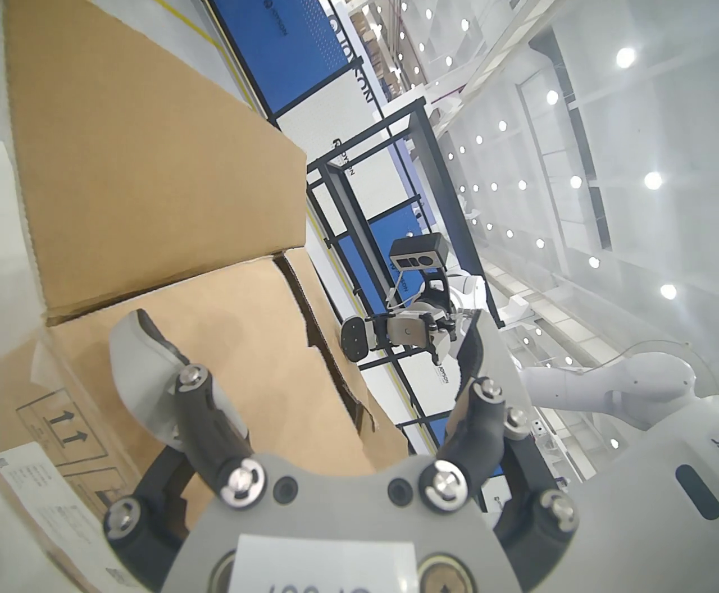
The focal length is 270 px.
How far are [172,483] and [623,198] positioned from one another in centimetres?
632.3

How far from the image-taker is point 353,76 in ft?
7.99

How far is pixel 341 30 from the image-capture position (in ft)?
7.52

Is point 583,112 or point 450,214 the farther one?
point 583,112

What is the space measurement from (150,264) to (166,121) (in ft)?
0.24

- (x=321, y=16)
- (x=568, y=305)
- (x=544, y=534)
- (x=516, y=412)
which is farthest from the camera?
(x=568, y=305)

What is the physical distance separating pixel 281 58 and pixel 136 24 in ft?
4.63

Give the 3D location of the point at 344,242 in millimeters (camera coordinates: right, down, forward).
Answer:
(6, -667, 3052)

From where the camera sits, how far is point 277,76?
98.40 inches

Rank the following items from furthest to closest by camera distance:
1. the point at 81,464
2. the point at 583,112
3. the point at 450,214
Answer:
the point at 583,112, the point at 450,214, the point at 81,464

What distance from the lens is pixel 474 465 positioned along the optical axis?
0.06 metres

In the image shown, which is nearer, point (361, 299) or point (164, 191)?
point (164, 191)

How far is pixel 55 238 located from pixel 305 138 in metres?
3.08

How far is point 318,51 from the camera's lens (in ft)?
7.80

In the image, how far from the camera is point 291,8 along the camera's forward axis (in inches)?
89.04

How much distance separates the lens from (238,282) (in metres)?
0.21

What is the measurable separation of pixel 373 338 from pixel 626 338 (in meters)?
6.48

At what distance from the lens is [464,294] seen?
16.15 inches

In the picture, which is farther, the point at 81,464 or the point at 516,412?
the point at 81,464

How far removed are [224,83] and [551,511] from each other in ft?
9.92

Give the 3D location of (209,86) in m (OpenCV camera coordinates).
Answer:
(-0.080, -0.127, 0.152)

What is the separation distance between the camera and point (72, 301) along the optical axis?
0.10m

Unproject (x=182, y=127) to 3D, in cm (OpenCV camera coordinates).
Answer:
(-8.7, -9.4, 14.0)
